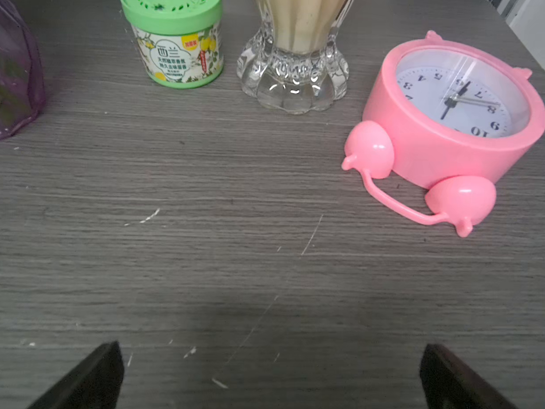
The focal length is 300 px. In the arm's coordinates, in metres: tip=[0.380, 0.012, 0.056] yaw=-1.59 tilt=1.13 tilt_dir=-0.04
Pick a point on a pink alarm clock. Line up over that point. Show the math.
Pink alarm clock: pixel (461, 146)
Going straight down, the gripper lands at: (281, 380)
Gap right in the image ≈ 0.099 m
Gap up in the image ≈ 0.102 m
Image right, in the arm's axes = (cos(yaw), sin(yaw)) = (cos(-1.59), sin(-1.59)) = (-0.019, -1.000)
Image up, in the arm's axes = (-sin(yaw), cos(yaw)) = (1.000, -0.019)
Move = gap right × image right + gap up × image up = 0.099 × (-0.019, -1.000) + 0.102 × (1.000, -0.019) = (0.100, -0.101) m
Target = tip + move = (0.380, 0.012) + (0.100, -0.101) = (0.480, -0.089) m
Distance to move = √(0.100² + (-0.101)²) = 0.142 m
Lined up already (within 0.02 m)? 0.142 ≥ 0.02, so no
